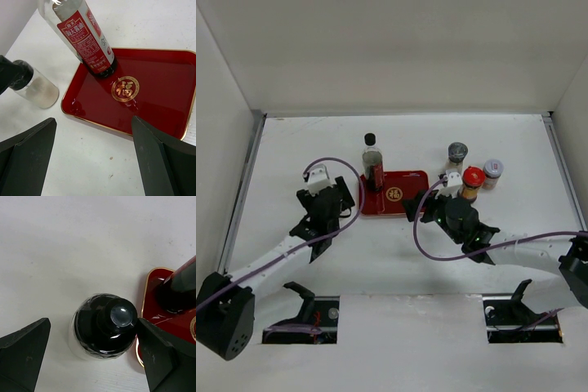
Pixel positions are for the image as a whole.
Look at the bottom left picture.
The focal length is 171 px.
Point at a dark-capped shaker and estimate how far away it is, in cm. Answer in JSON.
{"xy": [105, 327], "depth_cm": 13.0}
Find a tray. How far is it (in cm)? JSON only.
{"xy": [149, 305], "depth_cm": 27.8}
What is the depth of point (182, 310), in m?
0.250
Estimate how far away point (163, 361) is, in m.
0.089
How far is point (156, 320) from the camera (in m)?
0.273
